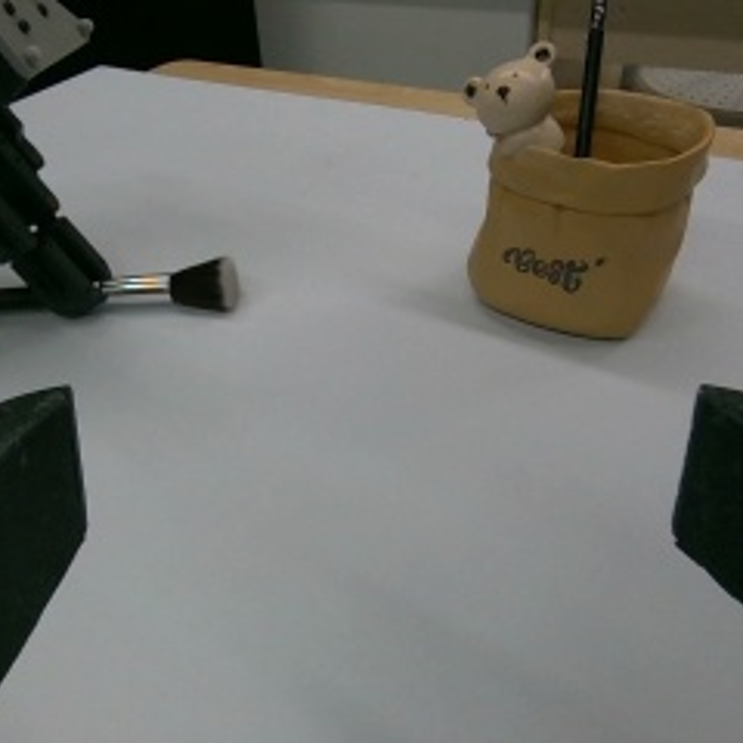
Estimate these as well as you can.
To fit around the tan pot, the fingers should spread 7.2 centimetres.
